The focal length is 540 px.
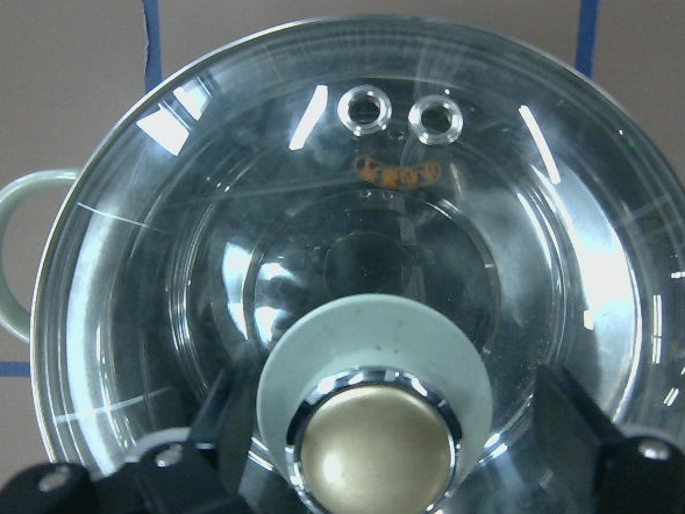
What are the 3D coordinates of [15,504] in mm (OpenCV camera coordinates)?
(-55, 41, 92)

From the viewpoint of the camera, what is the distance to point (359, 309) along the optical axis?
0.155 metres

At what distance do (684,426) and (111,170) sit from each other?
0.688ft

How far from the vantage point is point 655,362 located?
184mm

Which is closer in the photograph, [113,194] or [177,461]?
[177,461]

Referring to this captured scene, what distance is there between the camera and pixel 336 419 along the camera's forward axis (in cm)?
13.3

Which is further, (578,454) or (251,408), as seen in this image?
(251,408)

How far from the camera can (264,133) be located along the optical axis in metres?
0.187

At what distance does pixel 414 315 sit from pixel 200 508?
0.084 m

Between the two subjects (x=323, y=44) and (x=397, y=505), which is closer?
(x=397, y=505)

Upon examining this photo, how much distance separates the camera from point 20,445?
13.95 inches

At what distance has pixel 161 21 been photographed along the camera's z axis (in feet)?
0.998

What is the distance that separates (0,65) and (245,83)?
8.67 inches

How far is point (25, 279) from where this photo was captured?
0.335 m

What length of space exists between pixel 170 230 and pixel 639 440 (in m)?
0.154

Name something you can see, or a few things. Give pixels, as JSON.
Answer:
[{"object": "pot", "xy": [355, 247]}]

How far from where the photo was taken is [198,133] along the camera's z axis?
0.181 m

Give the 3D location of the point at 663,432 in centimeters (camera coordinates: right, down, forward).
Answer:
(11.0, 6.0, 18.4)
